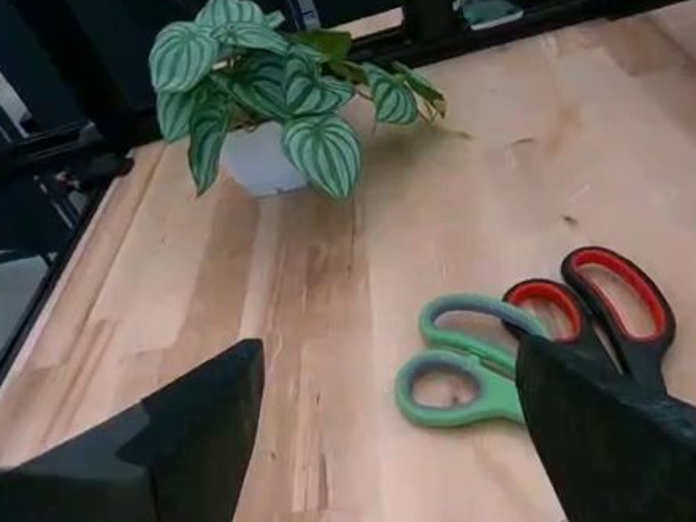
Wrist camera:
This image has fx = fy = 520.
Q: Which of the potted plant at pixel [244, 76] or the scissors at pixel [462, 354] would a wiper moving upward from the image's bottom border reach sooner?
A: The scissors
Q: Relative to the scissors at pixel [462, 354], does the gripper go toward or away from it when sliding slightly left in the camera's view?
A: Away from
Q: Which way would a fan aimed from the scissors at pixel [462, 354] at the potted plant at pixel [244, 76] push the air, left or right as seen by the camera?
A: Left
